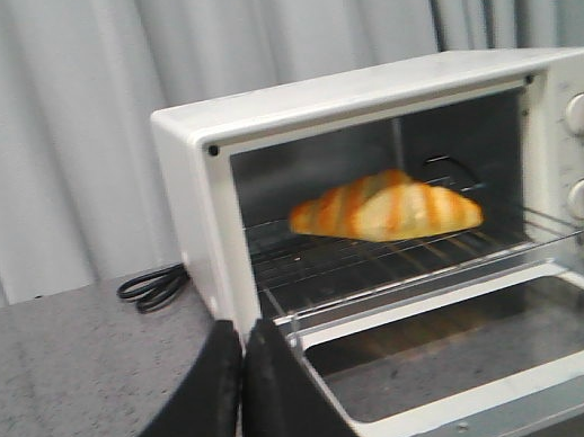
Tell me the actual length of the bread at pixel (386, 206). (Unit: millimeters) 144 mm
